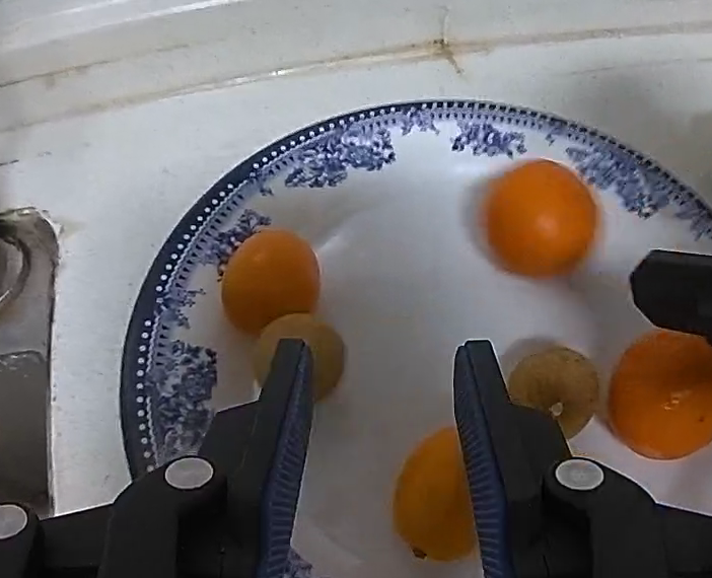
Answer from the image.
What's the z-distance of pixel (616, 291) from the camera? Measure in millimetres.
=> Approximately 201 millimetres.
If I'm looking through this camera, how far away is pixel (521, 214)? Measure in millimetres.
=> The depth is 187 millimetres.
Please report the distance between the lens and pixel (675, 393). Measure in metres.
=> The depth is 0.151 metres.
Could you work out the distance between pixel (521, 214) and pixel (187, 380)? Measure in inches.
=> roughly 4.5 inches
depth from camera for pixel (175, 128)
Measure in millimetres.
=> I'd say 255 millimetres.
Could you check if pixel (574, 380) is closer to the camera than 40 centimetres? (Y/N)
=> Y
